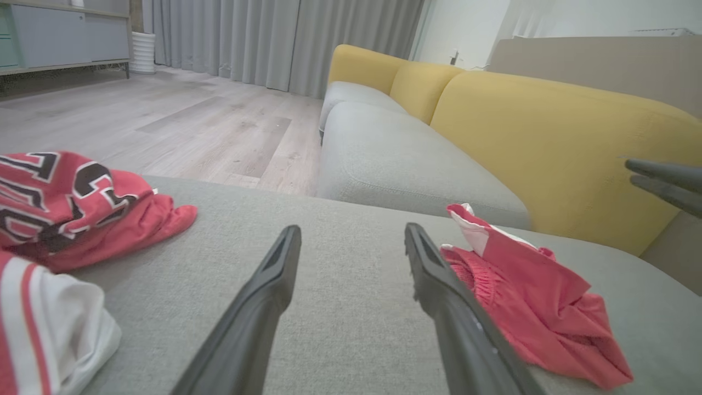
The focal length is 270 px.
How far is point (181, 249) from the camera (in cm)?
26.5
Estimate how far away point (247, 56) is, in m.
3.20
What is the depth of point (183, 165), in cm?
117.8
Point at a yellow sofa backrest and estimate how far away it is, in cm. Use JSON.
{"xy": [549, 132], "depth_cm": 77.3}
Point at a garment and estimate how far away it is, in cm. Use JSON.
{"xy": [59, 331], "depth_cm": 14.0}
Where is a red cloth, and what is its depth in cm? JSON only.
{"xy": [84, 213], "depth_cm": 20.3}
